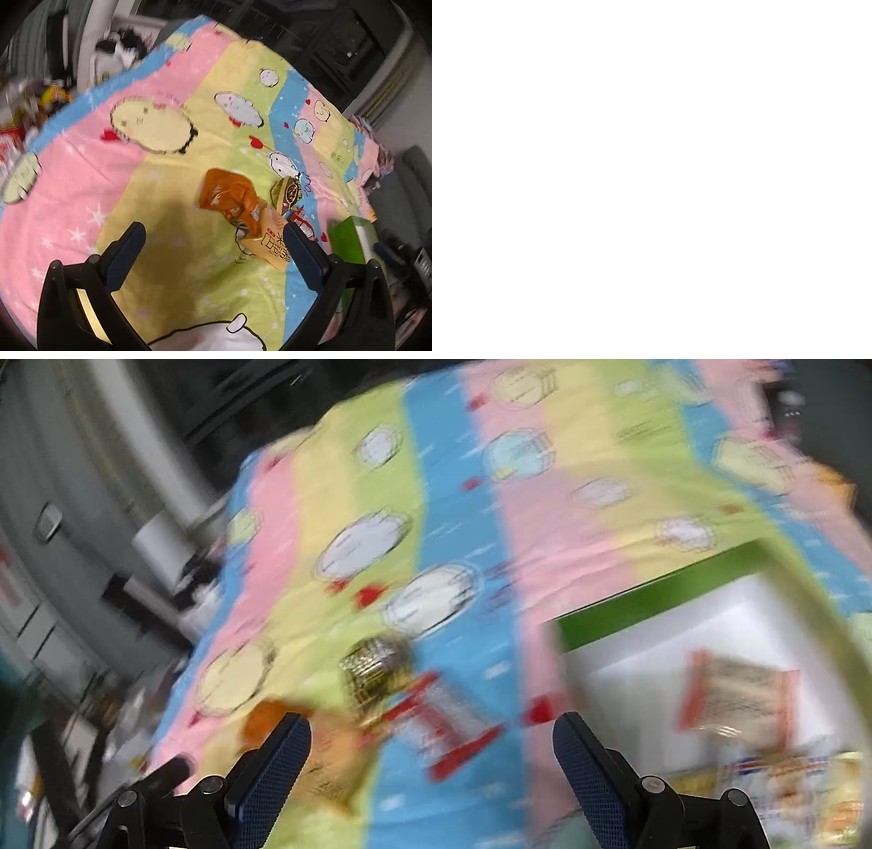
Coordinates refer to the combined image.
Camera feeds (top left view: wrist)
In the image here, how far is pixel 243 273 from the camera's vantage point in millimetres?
167

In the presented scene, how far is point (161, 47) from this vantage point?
1.119 feet

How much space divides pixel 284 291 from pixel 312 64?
4.485 ft

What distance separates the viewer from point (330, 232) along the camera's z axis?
0.285m

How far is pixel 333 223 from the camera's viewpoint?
1.074 ft

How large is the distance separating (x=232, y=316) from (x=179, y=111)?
0.329 meters

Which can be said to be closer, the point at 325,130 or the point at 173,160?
the point at 173,160

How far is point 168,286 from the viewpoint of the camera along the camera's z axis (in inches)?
4.98

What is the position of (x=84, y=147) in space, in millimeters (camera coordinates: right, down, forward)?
(-159, -36, 150)

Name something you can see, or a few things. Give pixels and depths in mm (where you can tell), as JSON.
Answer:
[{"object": "tan packet", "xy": [271, 243], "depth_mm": 179}, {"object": "grey sofa", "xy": [413, 167]}, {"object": "orange packet", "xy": [231, 197], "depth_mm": 180}, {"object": "gold-wrapped snack", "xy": [286, 191], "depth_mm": 242}, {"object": "red-and-silver packet", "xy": [303, 223], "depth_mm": 250}]

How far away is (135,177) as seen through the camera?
0.174m

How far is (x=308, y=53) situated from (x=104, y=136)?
1297 millimetres

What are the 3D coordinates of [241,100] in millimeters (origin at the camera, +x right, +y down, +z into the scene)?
(76, -231, 466)

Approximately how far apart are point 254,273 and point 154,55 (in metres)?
0.516

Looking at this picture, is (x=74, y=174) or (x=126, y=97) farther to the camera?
(x=126, y=97)

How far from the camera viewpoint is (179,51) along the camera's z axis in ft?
1.256

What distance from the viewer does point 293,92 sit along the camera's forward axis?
50.6 cm

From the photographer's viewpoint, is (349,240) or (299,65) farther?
(299,65)
